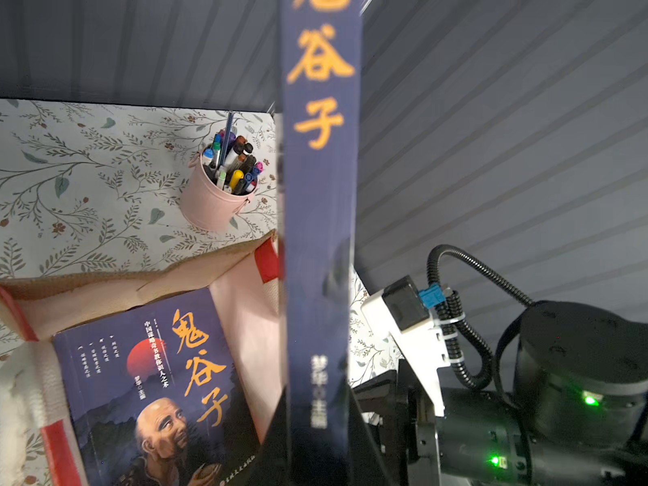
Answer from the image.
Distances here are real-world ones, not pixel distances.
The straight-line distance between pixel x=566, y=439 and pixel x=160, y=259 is four hundred sixty-eight millimetres.
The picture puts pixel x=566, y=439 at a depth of one hundred fifty-six millimetres.
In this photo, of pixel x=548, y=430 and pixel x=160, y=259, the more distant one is pixel x=160, y=259.
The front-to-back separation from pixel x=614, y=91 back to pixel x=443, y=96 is one hundred nineteen millimetres.
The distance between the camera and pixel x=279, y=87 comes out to forty-seven millimetres.
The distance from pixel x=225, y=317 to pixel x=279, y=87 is two hundred seventy-three millimetres.
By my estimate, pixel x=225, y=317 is two hundred eighty-three millimetres from the camera.
